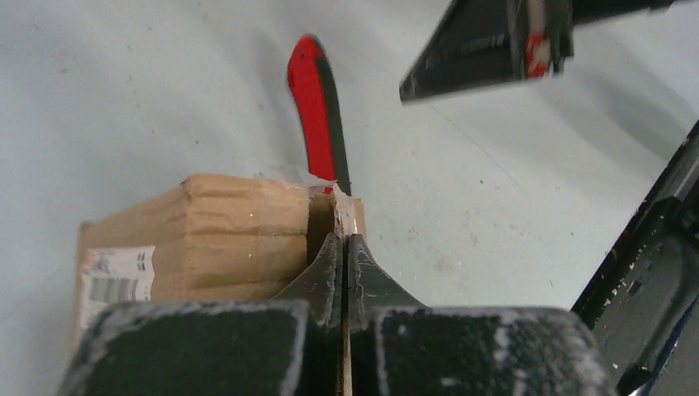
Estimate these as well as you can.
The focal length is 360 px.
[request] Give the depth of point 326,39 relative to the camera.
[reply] Roughly 362 mm from the viewpoint.
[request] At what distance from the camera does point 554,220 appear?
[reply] Roughly 329 mm from the viewpoint.
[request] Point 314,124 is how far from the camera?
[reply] 286 mm.
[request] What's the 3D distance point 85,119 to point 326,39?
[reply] Approximately 232 mm.
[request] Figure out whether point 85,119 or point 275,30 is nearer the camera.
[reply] Point 85,119 is the nearer one.
